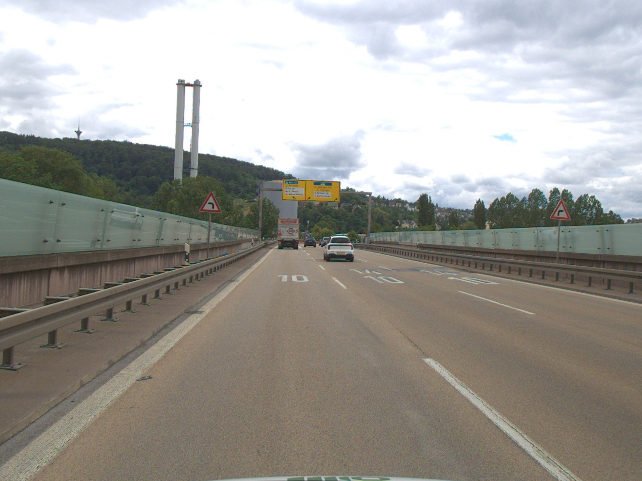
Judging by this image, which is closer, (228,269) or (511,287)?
(511,287)

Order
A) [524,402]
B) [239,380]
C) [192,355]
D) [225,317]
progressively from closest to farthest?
[524,402] → [239,380] → [192,355] → [225,317]

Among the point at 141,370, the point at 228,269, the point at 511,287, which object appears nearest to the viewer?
the point at 141,370

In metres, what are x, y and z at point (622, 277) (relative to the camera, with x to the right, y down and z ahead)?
(8.97, 1.05, 19.49)

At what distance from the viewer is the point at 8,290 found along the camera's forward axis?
29.5 ft

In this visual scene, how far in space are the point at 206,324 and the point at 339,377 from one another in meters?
4.79

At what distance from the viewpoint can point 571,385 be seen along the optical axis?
279 inches

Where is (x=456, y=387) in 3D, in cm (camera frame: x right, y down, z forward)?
(144, 149, 693)

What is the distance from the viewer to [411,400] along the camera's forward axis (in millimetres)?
6271

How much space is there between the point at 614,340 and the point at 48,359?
8.48 metres

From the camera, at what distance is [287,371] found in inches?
300

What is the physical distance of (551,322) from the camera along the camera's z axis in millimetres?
12644

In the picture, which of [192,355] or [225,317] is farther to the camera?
[225,317]

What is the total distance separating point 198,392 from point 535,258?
25.8 meters

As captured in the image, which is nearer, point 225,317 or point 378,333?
point 378,333

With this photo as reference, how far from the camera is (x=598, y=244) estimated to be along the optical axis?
78.5 ft

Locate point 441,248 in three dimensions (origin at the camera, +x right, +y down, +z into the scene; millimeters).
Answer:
(8879, 553, 47992)

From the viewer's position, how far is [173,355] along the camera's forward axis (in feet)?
27.7

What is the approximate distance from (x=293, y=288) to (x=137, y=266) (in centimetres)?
512

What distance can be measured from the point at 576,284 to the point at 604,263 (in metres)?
1.63

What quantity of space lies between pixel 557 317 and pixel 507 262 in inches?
656

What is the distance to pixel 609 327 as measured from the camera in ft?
39.6

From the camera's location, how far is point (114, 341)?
8881 millimetres
